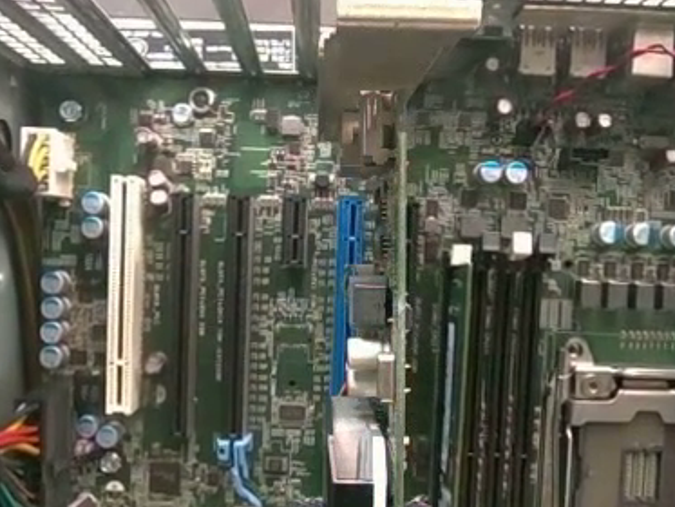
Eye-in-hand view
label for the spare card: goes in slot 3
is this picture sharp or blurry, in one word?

blurry

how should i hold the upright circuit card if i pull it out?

gently, by its edges

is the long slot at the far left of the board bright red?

no, the long slot at the far left is white.

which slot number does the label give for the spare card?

slot 3

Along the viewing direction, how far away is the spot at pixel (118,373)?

Close to 10.0 in.

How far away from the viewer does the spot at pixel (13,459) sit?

It's about 9.2 in away.

